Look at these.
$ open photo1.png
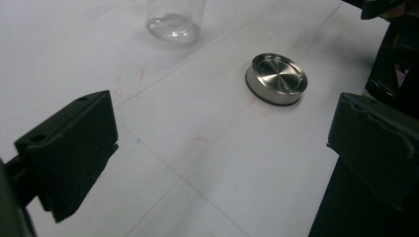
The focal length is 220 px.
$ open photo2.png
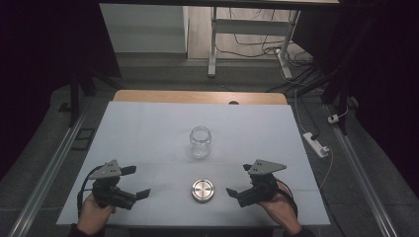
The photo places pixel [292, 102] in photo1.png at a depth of 25 cm.
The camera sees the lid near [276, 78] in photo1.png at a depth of 25 cm.
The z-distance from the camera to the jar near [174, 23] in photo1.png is 27 cm.
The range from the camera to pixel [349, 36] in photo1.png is 40 cm.
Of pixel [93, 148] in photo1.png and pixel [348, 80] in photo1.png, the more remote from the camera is pixel [348, 80] in photo1.png.
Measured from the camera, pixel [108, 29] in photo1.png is 27 cm away.
